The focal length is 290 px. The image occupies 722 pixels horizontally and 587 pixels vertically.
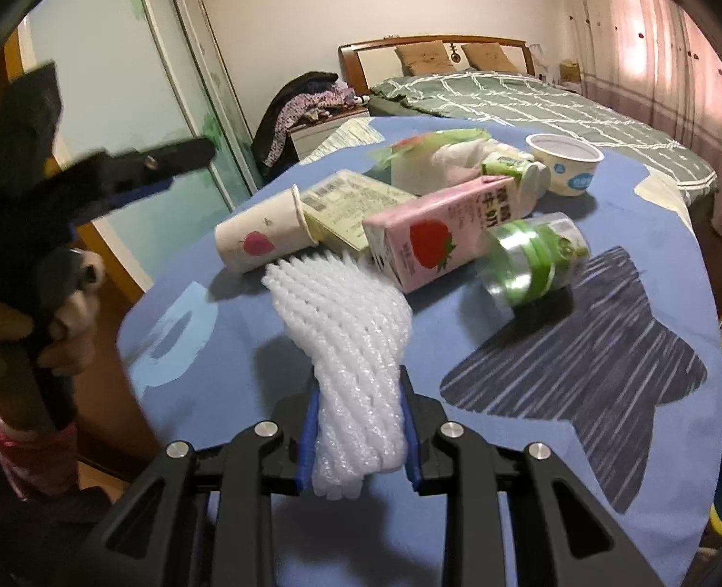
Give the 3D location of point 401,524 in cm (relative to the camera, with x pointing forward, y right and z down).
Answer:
(11.3, 2.1, 11.6)

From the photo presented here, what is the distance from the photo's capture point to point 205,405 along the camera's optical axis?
0.604ft

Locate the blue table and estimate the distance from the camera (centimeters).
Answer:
(598, 371), 13.7 centimeters

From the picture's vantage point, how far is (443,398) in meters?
0.157

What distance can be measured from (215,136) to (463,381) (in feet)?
5.225

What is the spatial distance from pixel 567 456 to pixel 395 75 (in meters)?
2.614

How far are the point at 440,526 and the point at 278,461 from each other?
104 millimetres

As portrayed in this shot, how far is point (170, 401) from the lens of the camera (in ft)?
0.624

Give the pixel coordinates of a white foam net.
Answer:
(346, 343)

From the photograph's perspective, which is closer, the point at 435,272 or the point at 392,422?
the point at 392,422

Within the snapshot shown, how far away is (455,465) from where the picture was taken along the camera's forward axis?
0.207 feet

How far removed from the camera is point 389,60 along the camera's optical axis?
1826 millimetres

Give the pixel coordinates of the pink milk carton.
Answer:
(436, 238)

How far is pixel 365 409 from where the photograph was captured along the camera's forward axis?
3.81 inches

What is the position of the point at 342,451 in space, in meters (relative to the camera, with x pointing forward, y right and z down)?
(0.087, -0.006, 0.053)

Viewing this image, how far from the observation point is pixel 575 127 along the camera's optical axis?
3.091ft

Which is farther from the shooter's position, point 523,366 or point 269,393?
point 269,393

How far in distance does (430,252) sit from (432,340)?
0.191 ft

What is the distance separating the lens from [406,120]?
0.464 metres

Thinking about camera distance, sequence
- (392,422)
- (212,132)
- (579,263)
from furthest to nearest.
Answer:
1. (212,132)
2. (579,263)
3. (392,422)
